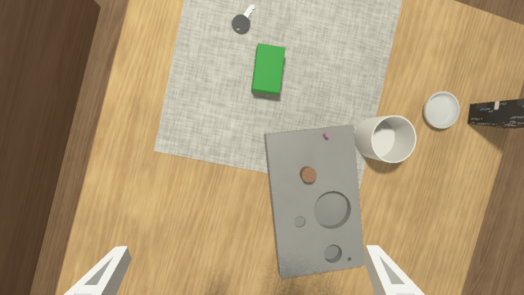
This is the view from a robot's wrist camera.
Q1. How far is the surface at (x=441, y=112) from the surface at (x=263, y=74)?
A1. 26.1 cm

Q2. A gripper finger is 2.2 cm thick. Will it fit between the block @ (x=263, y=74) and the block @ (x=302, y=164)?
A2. Yes

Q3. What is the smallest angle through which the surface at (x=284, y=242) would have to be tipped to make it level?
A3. 0 deg

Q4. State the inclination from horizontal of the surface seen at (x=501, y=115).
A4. 90 deg

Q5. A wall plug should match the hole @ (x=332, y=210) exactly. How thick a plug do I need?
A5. 5.0 cm

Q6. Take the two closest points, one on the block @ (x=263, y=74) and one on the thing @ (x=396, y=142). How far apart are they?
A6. 11.9 cm

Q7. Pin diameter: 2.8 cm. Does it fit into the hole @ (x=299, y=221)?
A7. No

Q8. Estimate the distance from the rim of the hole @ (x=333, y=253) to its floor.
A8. 1.3 cm

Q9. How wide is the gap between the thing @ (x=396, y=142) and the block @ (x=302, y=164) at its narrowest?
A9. 0.9 cm

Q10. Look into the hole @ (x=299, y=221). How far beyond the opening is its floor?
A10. 0.4 cm

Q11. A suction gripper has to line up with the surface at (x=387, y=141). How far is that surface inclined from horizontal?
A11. 0 deg

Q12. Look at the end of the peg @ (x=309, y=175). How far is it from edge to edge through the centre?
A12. 1.9 cm

